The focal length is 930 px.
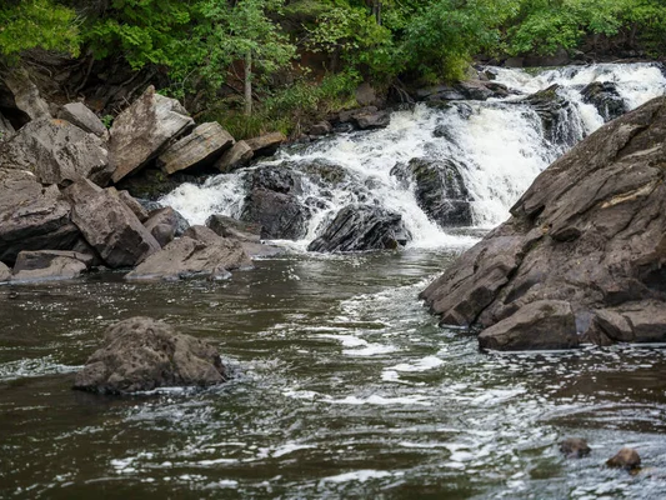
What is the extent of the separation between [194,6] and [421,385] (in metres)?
23.0

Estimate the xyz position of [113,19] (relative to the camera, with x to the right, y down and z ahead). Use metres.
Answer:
(-6.93, -7.27, 29.14)

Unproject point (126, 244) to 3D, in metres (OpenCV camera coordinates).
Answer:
(-4.04, -0.11, 18.11)

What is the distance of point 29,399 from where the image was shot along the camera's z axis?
338 inches

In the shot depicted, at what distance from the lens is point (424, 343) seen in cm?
1079

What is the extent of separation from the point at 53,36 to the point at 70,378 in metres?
17.1

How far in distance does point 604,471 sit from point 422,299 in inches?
292

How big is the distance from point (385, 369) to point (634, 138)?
16.7 ft

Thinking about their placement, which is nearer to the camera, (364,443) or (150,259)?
(364,443)

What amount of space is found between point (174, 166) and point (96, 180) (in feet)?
10.3

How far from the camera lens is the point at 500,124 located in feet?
94.4

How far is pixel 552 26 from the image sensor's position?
3839 cm

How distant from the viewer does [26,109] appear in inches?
1008

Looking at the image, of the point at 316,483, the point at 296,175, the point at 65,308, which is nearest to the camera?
the point at 316,483

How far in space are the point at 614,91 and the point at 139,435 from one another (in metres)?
26.6

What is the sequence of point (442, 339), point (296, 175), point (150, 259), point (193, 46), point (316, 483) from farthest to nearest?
point (193, 46)
point (296, 175)
point (150, 259)
point (442, 339)
point (316, 483)

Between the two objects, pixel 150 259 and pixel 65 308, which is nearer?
pixel 65 308

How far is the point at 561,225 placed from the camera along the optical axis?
11619 millimetres

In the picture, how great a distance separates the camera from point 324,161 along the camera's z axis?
25436 millimetres

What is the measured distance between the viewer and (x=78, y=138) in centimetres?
2156

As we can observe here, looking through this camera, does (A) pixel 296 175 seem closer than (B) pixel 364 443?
No

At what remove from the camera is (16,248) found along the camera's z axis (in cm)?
1782

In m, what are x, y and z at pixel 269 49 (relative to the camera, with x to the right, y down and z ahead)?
(-1.91, -6.00, 27.71)
